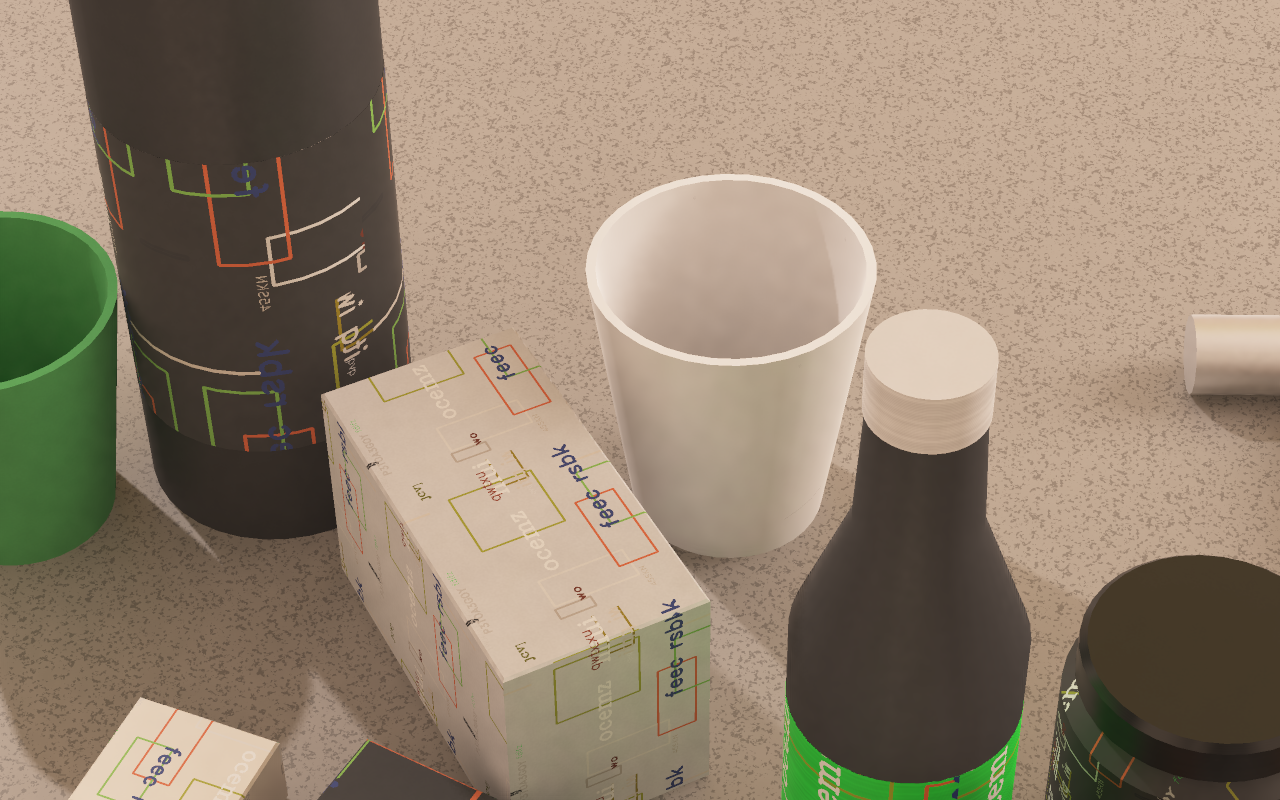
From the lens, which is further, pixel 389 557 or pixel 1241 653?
pixel 389 557

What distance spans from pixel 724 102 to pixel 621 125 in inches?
1.62

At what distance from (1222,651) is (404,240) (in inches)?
15.25

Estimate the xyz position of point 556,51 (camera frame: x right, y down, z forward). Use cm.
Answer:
(-3.2, -13.5, 110.9)

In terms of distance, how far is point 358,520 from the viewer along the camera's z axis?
0.870 meters

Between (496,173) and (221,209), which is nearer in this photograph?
(221,209)

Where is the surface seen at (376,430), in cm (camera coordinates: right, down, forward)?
(-7.8, 0.9, 84.8)

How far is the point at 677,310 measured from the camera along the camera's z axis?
92.5 centimetres

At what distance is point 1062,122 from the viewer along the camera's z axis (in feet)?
3.524

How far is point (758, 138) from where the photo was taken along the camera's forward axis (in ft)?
3.508

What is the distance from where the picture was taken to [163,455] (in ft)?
3.023

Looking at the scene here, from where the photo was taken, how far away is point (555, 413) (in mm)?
852

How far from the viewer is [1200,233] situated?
1027mm

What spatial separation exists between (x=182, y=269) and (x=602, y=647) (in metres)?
0.175

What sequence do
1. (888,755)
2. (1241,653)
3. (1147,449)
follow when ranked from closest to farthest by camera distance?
1. (888,755)
2. (1241,653)
3. (1147,449)

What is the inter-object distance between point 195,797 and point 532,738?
0.327 feet

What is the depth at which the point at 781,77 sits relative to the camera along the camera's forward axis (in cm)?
109.6

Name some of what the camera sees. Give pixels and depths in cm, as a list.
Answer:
- cup (730, 298): 92.7 cm
